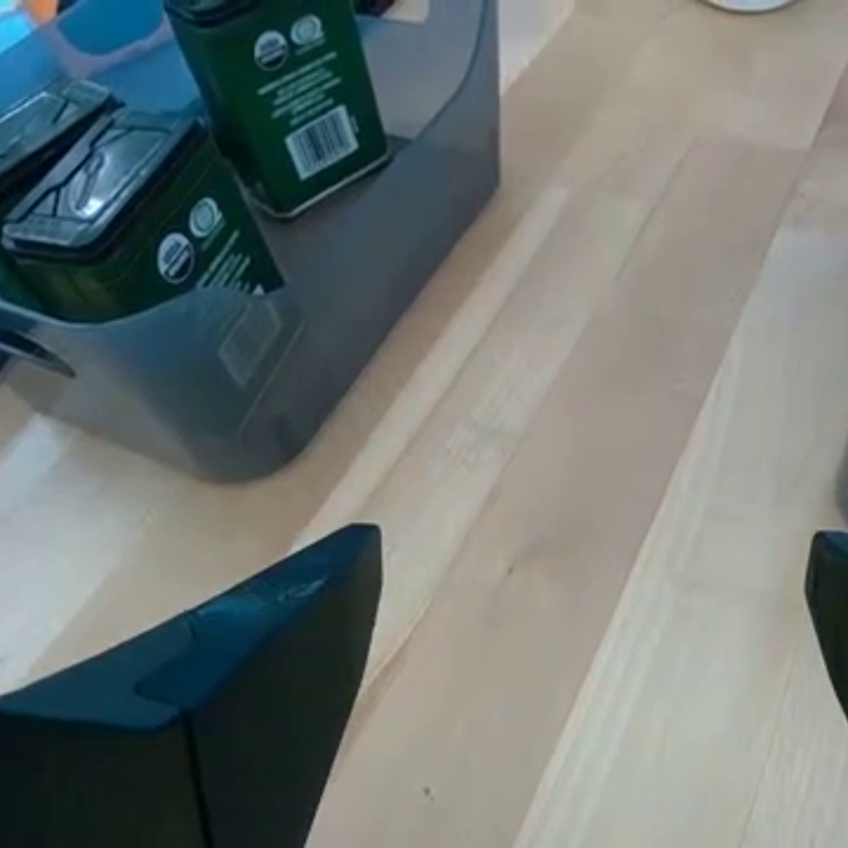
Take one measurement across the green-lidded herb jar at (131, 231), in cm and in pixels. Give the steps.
Actual size ≈ 6.0 cm
Edge pixels: (32, 279), (233, 182)
Size in the image = sqrt((233 - 32)^2 + (279 - 182)^2) = 223 px
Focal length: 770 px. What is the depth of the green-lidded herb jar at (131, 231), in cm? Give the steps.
Distance = focal length * actual size / size in the image = 770 * 6.0 / 223 = 20.7 cm
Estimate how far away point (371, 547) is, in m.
0.099
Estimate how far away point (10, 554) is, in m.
0.232
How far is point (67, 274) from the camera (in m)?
0.189
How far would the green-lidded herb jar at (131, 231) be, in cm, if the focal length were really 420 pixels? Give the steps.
Distance = focal length * actual size / size in the image = 420 * 6.0 / 223 = 11.3 cm
